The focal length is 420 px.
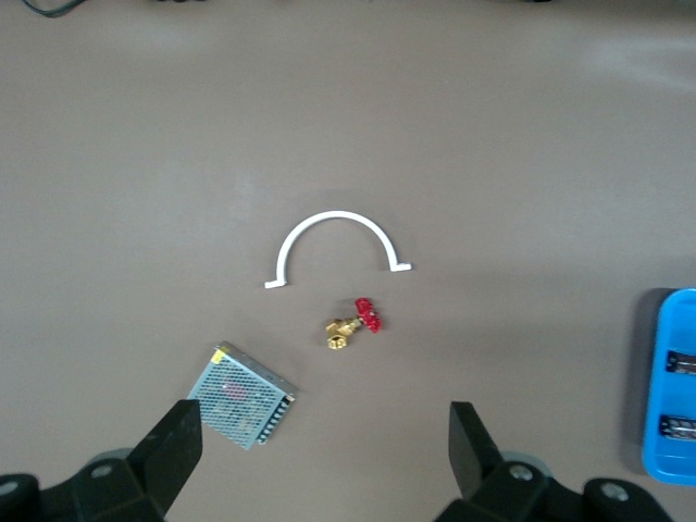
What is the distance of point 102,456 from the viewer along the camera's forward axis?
62.6 cm

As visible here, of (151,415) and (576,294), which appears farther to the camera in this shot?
(151,415)

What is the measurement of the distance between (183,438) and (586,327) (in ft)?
1.934

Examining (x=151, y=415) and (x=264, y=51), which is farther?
(x=151, y=415)

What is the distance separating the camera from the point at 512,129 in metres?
0.572

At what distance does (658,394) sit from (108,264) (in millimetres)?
778

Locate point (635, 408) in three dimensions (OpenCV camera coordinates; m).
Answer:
(0.400, 0.201, 0.587)

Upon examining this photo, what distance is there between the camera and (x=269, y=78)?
0.582 meters

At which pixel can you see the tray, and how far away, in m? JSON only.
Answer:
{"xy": [672, 405], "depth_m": 0.583}

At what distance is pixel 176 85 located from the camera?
1.931 feet

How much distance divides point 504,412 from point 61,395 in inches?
25.59

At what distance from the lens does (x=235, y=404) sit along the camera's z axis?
0.576 m

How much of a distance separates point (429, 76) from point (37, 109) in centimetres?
55.7

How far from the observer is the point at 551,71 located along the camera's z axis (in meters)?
0.566

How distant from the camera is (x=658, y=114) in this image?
1.848 ft

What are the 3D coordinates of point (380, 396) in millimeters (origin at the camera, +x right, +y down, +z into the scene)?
(41, 187, 602)

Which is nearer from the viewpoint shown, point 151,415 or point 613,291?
point 613,291

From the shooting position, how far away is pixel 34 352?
0.621 m
